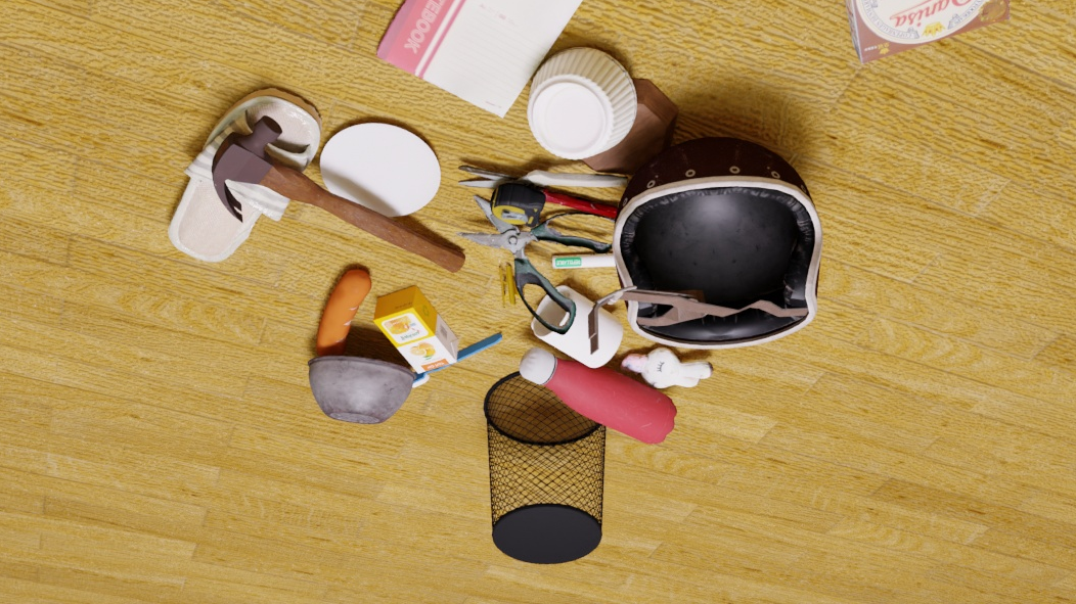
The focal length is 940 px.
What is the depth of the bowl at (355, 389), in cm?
125.2
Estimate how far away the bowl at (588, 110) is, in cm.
95.7
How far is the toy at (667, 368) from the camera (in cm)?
128.9
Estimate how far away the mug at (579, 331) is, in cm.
121.4
